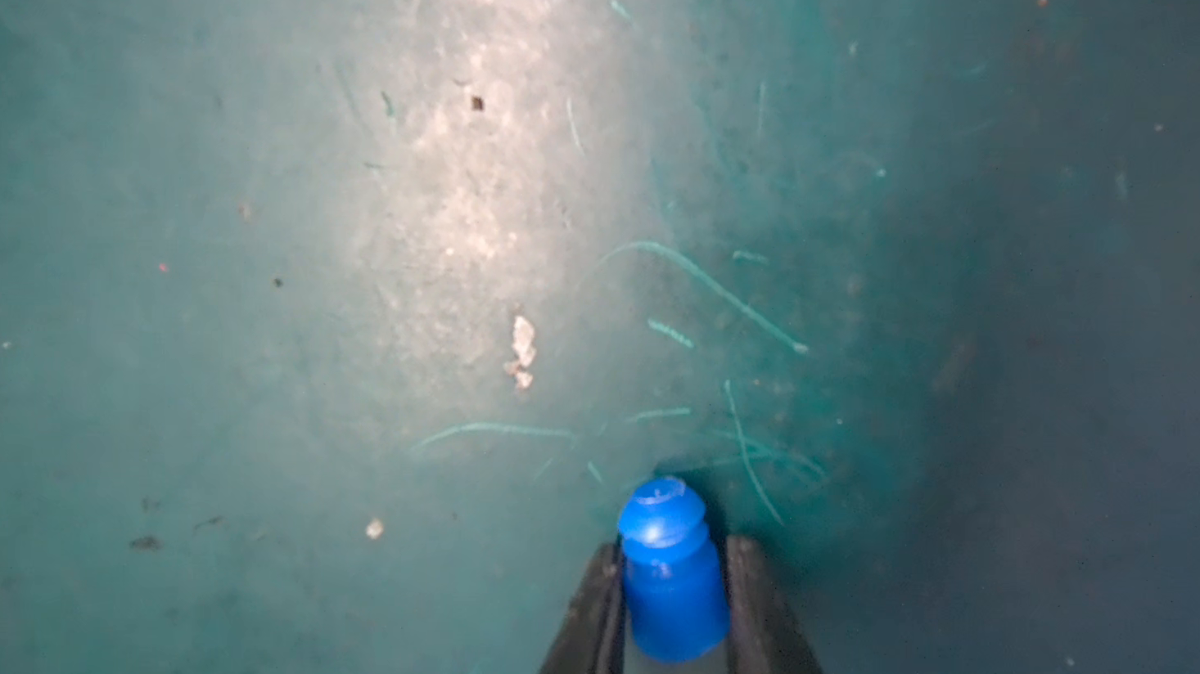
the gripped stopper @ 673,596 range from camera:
8.5 cm
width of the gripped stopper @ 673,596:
1.5 cm
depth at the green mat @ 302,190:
9.5 cm
